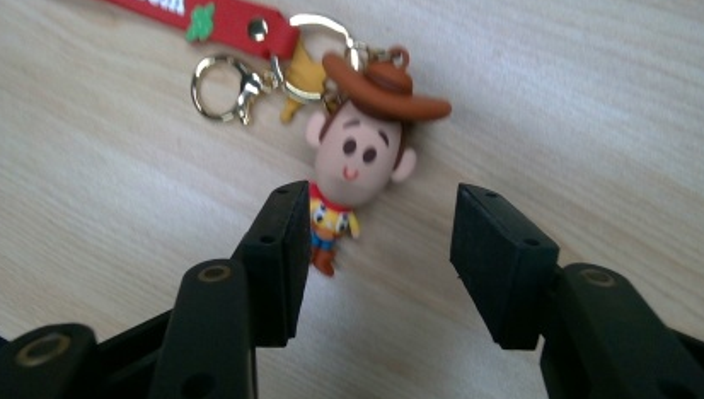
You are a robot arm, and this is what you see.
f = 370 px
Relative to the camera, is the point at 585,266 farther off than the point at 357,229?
No.
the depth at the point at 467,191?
About 9 cm.
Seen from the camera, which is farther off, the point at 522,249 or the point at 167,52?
The point at 167,52.
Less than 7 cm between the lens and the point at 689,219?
No.
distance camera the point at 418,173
About 13 cm.
